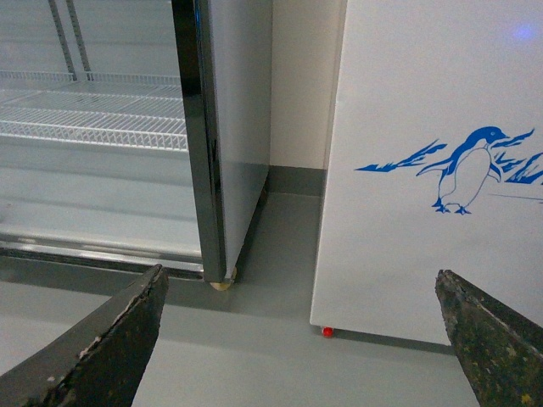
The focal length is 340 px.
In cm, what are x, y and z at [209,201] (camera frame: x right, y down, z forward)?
(-9.6, -1.1, 52.4)

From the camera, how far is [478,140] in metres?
0.397

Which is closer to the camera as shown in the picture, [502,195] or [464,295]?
[464,295]

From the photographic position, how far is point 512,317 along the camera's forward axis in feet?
0.251

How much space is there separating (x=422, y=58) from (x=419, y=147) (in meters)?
0.104

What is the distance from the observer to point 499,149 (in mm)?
396

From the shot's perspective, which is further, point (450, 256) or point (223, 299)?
point (223, 299)

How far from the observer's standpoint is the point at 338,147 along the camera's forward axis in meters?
0.443

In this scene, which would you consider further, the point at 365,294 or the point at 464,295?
the point at 365,294

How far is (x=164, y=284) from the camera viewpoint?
97 mm

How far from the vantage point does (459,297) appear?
0.289ft

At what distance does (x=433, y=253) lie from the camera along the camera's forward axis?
0.480m

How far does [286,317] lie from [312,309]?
0.419ft

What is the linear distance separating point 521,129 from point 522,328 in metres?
0.400

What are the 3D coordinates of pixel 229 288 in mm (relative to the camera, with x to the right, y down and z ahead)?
(-93, 179, 753)

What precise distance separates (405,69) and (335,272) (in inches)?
12.29

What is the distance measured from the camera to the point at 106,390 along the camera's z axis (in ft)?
0.232

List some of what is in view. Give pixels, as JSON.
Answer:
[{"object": "taller grey-white upright cabinet", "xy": [237, 109]}]
